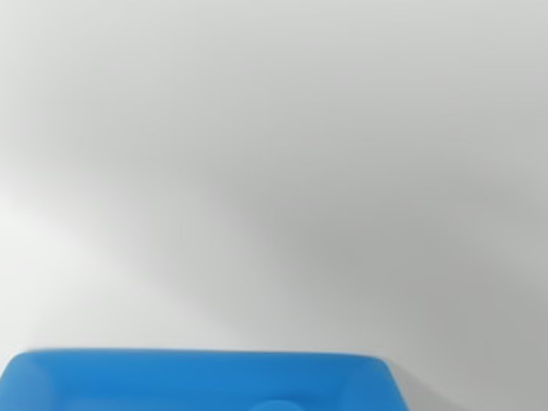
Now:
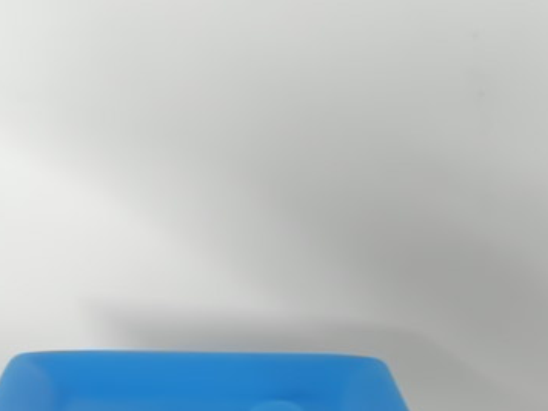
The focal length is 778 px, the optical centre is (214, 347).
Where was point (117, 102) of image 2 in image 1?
[93, 85]
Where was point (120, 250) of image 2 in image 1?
[99, 278]
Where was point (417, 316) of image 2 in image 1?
[483, 362]
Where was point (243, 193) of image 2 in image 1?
[259, 204]
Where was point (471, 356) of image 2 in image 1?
out of view
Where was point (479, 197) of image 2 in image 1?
out of view
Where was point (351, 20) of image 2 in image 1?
out of view
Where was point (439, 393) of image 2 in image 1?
out of view
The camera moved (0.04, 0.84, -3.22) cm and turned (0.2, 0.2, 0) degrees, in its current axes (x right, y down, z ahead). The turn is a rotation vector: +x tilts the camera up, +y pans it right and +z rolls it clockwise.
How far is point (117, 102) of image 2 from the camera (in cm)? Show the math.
Match in image 1: (93, 85)
Lens distortion: small
With the camera's turn undone = (93, 85) rotated by (-0.2, -0.2, 0) degrees = (90, 88)
Disparity in x = 90 - 117 = -27 px
Pixels from centre = 90 - 214 = -124 px
Depth = (focal length · move right - pixels from centre · move ahead) / disparity = (778 · 0.04 - (-124) · (-3.22)) / (-27) = (31.12 - 399.28) / (-27) = -368.16 / (-27) = 13.6 cm
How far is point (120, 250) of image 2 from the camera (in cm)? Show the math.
Match in image 1: (99, 278)
Lens distortion: small
With the camera's turn undone = (99, 278) rotated by (-0.2, -0.2, 0) degrees = (96, 281)
Disparity in y = 281 - 250 = 31 px
Pixels from centre = 281 - 347 = -66 px
Depth = (focal length · move down - pixels from centre · move ahead) / disparity = (778 · 0.84 - (-66) · (-3.22)) / 31 = (653.52 - 212.52) / 31 = 441 / 31 = 14.2 cm
